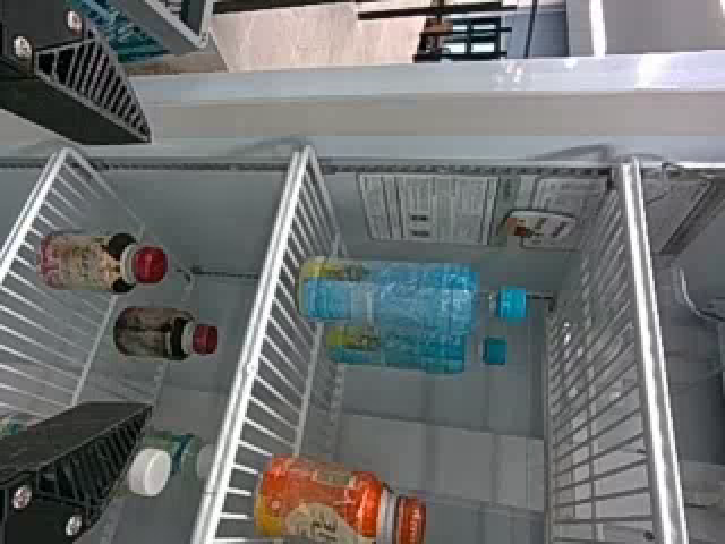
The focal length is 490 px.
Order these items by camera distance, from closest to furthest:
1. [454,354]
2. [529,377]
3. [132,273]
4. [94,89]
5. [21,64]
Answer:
[21,64] < [94,89] < [132,273] < [454,354] < [529,377]

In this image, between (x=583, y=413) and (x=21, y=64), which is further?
(x=583, y=413)

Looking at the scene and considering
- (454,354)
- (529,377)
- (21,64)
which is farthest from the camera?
(529,377)

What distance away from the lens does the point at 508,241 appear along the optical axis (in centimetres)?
58.6

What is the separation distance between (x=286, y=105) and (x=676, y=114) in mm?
317

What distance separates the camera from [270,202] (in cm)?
58.0

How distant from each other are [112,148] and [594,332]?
0.54 m

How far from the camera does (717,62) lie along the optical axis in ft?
1.25

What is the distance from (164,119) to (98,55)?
0.37m

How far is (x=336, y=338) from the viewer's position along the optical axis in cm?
57.8

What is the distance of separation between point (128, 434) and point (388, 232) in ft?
1.56

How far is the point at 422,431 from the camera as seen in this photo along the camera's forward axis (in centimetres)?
66.3

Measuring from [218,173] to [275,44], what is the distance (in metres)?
1.34

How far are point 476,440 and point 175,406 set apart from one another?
43.9 cm

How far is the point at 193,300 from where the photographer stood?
2.617ft

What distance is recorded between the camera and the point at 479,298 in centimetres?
72.9

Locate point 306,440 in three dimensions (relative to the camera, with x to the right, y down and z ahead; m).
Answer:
(-0.064, 0.193, 0.558)

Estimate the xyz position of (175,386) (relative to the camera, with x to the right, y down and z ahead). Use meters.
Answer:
(-0.294, 0.180, 0.751)

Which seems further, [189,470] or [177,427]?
[177,427]

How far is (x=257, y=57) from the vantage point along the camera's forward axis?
1555 millimetres

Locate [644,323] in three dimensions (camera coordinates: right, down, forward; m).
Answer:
(0.192, 0.035, 0.351)

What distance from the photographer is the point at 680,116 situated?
1.308ft
